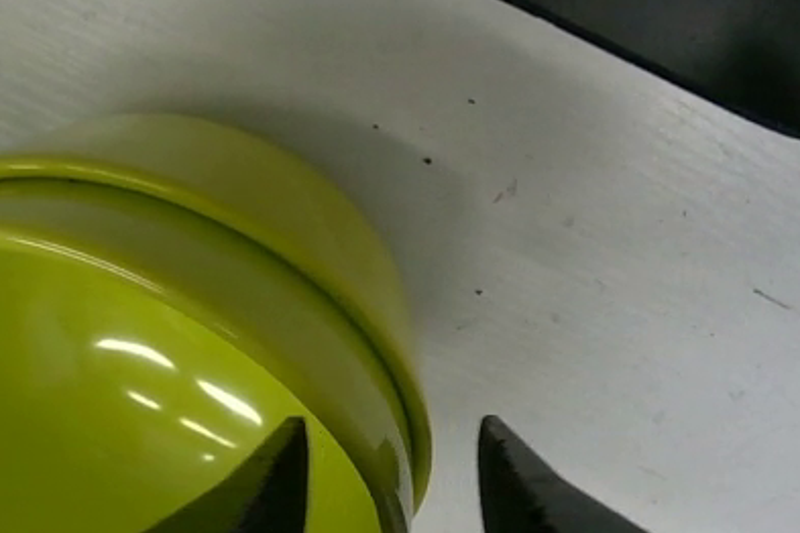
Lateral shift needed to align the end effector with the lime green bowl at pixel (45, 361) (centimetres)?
7.8 centimetres to the left, more or less.
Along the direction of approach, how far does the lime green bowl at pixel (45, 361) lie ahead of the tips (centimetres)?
2.3 centimetres ahead.
